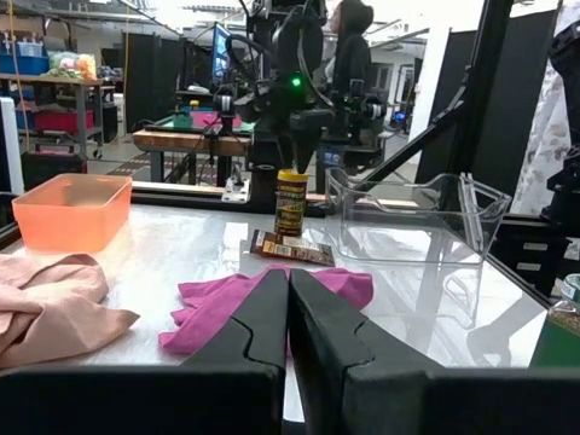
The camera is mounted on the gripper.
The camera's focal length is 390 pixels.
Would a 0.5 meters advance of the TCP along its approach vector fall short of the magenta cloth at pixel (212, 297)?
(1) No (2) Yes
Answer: (1)
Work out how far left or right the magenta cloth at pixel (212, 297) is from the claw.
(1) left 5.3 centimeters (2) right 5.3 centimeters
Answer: (1)
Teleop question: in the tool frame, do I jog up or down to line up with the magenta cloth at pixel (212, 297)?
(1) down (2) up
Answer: (1)
